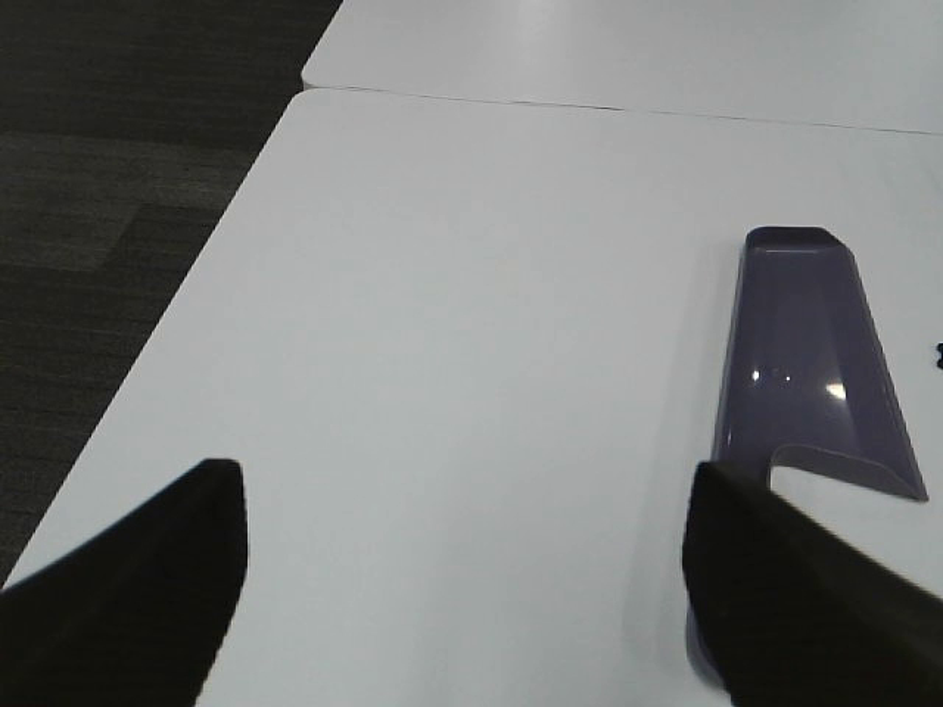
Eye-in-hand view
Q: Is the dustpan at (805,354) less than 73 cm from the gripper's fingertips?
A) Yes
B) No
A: A) Yes
